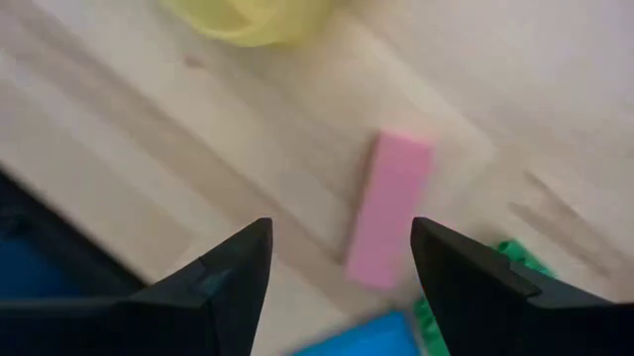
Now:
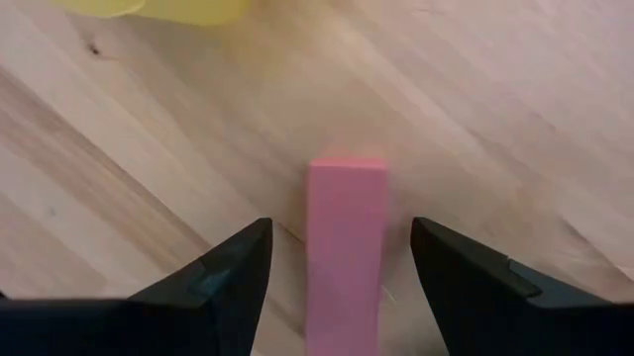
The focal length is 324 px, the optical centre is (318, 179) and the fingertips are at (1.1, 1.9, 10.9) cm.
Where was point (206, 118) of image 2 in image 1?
[279, 110]
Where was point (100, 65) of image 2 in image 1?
[194, 73]
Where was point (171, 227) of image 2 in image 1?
[250, 194]
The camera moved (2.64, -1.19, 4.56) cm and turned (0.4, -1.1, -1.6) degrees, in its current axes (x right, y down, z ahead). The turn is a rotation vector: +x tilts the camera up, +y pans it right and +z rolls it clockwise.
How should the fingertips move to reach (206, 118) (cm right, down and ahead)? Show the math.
Same point in image 1: (279, 110)
Lens distortion: small
Corrected for the turn = (279, 110) rotated by (-0.4, 1.1, 1.6) degrees = (287, 112)
Disparity in x = 287 - 206 = 81 px
Pixels from centre = 287 - 318 = -31 px
Depth = (focal length * move right - pixels from centre * move ahead) / disparity = (324 * 2.64 - (-31) * 4.56) / 81 = (855.36 - (-141.36)) / 81 = 996.72 / 81 = 12.3 cm
Right of the camera = (x - centre x) * depth / focal length = (206 - 318) * 12.3 / 324 = -4.3 cm
Down from the camera = (y - centre y) * depth / focal length = (118 - 179) * 12.3 / 324 = -2.3 cm
Offset = (right, down, depth) - fingertips = (-4.3, -2.3, 12.3) - (1.1, 1.9, 10.9) = (-5.4, -4.2, 1.4) cm
If I closed now, would that point be between the fingertips? no
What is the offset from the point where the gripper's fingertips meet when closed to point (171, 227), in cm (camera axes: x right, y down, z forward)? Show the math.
Same point in image 1: (250, 194)
Lens distortion: small
Corrected for the turn = (250, 194) rotated by (-0.4, 1.1, 1.6) degrees = (256, 194)
Disparity in x = 256 - 171 = 85 px
Pixels from centre = 256 - 318 = -62 px
Depth = (focal length * move right - pixels from centre * move ahead) / disparity = (324 * 2.64 - (-62) * 4.56) / 85 = (855.36 - (-282.72)) / 85 = 1138.08 / 85 = 13.4 cm
Right of the camera = (x - centre x) * depth / focal length = (171 - 318) * 13.4 / 324 = -6.1 cm
Down from the camera = (y - centre y) * depth / focal length = (227 - 179) * 13.4 / 324 = 2.0 cm
Offset = (right, down, depth) - fingertips = (-6.1, 2.0, 13.4) - (1.1, 1.9, 10.9) = (-7.2, 0.1, 2.5) cm
If I closed now, would that point be between the fingertips? no
